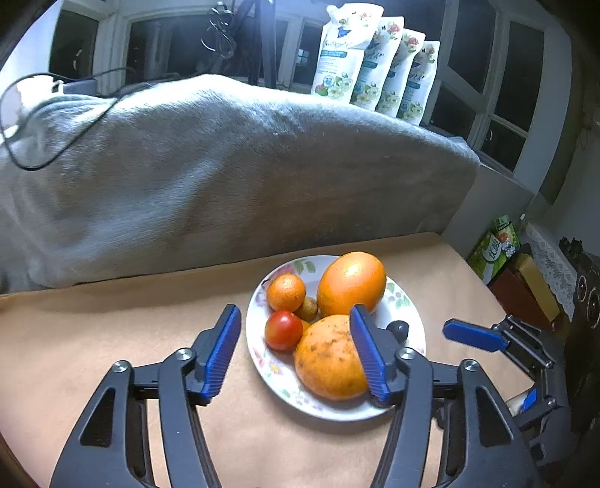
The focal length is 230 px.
camera proximity the speckled orange @ (326,357) vs the spot at pixel (467,347) = the speckled orange @ (326,357)
depth of the spot at pixel (332,188) = 23.4 cm
depth to the spot at pixel (150,290) = 20.9 cm
the spot at pixel (277,161) z distance from camera = 18.6 cm
d(the spot at pixel (322,395), the speckled orange @ (326,357)) = 3.4 cm
the spot at pixel (332,188) ↔ the spot at pixel (467,347) distance = 27.2 cm
the spot at pixel (380,362) observed depth = 7.2 cm
